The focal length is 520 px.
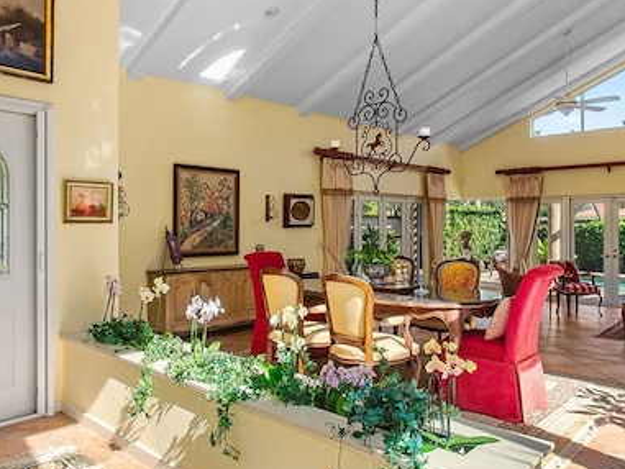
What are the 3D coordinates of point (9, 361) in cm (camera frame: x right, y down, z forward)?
(-193, 81, 330)

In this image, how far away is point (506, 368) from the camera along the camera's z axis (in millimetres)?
3425

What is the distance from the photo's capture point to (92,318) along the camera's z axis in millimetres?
3641

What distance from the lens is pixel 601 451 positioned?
2995 millimetres

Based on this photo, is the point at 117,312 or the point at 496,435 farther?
the point at 117,312

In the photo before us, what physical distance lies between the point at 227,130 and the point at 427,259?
4701 mm

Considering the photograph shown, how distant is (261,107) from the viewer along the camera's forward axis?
7.14 metres

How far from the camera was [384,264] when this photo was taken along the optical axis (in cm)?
485

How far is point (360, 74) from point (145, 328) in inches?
193

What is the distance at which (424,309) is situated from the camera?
11.9 feet

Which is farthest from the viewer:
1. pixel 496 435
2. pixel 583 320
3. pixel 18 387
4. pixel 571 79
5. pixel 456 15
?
pixel 571 79

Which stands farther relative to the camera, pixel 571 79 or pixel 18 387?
pixel 571 79

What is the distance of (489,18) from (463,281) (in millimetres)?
3648

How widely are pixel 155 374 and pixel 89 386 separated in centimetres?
81

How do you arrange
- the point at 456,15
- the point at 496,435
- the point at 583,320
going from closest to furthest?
the point at 496,435 → the point at 456,15 → the point at 583,320

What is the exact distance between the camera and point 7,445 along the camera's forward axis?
2.99m

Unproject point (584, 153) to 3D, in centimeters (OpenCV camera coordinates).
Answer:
(462, -138, 886)

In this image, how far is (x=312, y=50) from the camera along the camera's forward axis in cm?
615

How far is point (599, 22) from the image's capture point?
705cm

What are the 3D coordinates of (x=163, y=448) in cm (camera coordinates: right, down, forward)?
(-77, 110, 267)

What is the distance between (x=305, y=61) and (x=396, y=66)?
4.16 feet

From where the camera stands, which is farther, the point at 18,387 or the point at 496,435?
the point at 18,387

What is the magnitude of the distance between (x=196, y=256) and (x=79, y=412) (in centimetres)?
314
